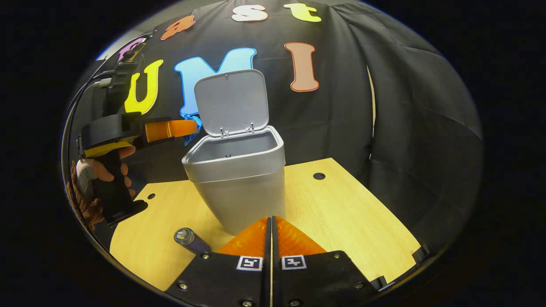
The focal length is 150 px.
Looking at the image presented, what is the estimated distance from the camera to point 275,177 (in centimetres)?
25.4

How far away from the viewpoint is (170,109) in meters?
0.461

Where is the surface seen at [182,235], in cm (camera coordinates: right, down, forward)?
(-21.0, 21.3, 22.3)

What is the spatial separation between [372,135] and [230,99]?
718 millimetres

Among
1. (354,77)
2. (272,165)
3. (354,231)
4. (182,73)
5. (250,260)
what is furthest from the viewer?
(354,77)

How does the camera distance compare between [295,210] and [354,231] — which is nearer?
[354,231]

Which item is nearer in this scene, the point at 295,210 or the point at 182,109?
the point at 295,210

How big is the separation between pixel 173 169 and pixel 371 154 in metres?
1.067

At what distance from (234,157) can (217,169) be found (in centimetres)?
4.1

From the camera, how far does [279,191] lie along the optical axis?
0.277 meters

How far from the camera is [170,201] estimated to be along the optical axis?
484 mm

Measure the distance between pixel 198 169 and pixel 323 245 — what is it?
34.6 cm

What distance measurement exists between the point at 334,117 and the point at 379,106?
0.814ft

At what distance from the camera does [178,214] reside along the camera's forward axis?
0.416m

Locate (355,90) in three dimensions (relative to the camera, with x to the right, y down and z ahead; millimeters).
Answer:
(408, -355, 553)

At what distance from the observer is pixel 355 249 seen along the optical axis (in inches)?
8.99

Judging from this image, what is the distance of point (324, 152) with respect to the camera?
2.368 feet

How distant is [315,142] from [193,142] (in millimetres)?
572

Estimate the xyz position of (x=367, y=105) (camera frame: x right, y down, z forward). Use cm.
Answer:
(48.2, -28.0, 57.0)

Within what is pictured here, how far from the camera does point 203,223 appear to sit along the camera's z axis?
0.388 m

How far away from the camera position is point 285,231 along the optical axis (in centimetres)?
10.4

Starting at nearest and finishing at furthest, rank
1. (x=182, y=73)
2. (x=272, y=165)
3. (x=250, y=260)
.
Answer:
(x=250, y=260)
(x=272, y=165)
(x=182, y=73)

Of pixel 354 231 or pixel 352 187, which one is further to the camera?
pixel 352 187
